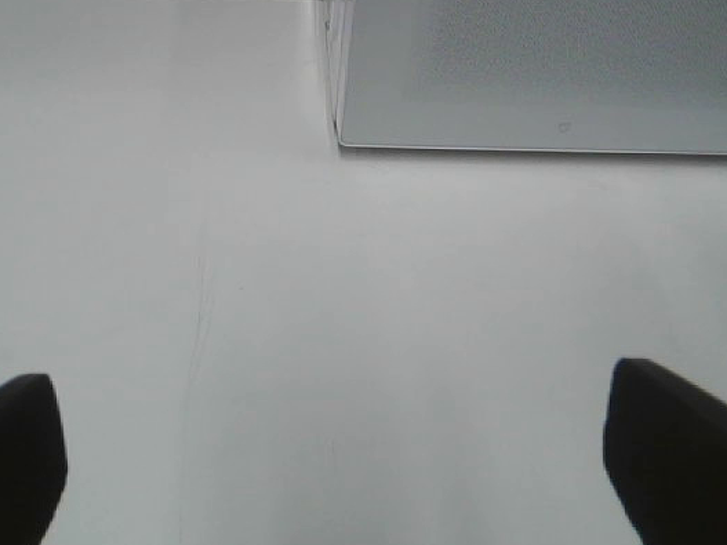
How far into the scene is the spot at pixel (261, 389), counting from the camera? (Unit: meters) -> 0.396
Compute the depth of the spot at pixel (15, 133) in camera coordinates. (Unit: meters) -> 0.516
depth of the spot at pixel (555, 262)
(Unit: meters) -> 0.472
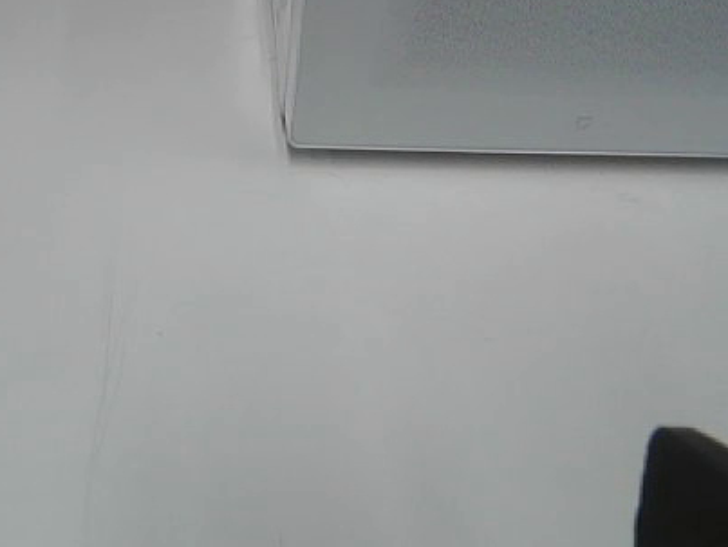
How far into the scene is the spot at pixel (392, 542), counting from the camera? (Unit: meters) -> 0.386
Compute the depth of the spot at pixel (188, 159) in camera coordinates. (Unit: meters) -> 0.537
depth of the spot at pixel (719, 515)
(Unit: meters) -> 0.105
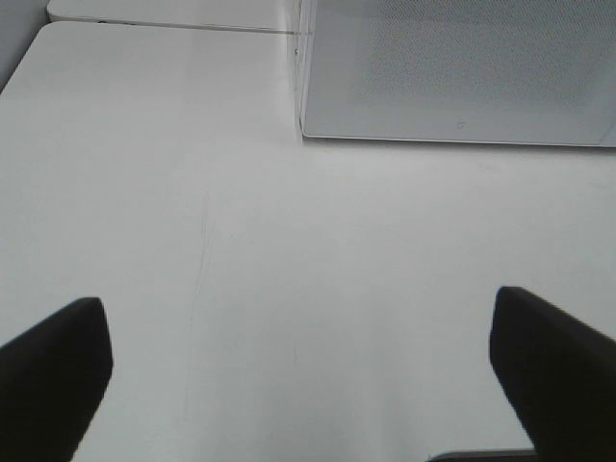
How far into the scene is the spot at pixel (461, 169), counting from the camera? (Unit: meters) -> 0.530
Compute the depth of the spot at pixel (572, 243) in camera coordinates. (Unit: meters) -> 0.469
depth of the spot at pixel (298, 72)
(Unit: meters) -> 0.543
